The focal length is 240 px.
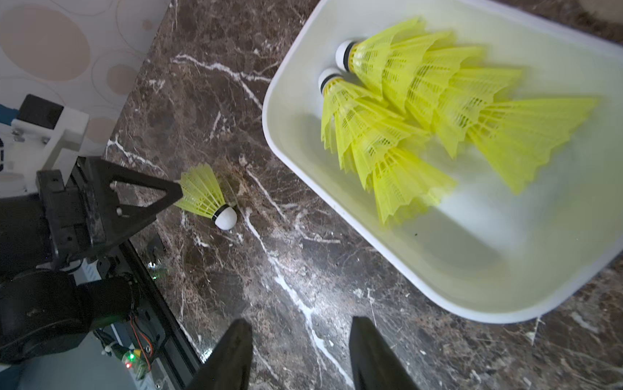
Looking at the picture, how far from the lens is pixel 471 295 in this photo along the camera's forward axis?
167 mm

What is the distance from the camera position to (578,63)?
14.8 centimetres

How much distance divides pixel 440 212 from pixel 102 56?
594mm

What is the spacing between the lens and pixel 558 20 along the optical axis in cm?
19.8

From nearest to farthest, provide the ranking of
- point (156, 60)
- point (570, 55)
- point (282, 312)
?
1. point (570, 55)
2. point (282, 312)
3. point (156, 60)

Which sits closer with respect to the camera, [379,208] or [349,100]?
[379,208]

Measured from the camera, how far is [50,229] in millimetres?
177

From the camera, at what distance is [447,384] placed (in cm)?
21.1

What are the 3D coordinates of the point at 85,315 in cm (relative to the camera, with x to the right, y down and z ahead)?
(-29.7, 14.7, 30.6)

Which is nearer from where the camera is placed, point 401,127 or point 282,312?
point 401,127

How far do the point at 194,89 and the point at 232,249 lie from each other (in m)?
0.233

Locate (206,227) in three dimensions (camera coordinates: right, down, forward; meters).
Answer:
(-0.147, 0.042, 0.331)

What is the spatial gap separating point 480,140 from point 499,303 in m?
0.102

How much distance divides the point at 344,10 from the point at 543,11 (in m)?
0.159

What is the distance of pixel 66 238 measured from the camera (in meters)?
0.179

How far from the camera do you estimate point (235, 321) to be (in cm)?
8.8

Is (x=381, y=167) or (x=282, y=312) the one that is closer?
(x=381, y=167)

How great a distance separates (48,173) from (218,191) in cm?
15.0

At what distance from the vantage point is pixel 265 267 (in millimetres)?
289

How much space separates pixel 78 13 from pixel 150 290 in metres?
0.433

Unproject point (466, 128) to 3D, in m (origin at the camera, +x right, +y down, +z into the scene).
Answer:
(0.107, -0.043, 0.173)

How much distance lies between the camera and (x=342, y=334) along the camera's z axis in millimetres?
248

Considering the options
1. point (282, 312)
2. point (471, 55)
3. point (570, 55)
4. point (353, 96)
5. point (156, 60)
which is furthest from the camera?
point (156, 60)
